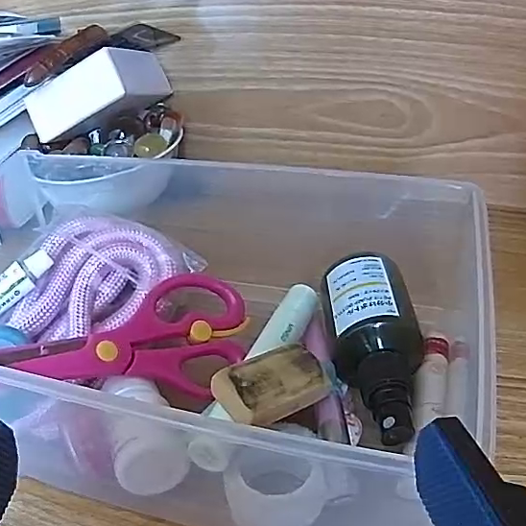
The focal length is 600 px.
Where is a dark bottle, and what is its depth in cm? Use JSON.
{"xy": [370, 314], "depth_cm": 23.8}
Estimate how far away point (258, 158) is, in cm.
41.5
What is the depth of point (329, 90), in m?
0.369
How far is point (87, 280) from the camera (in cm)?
27.7
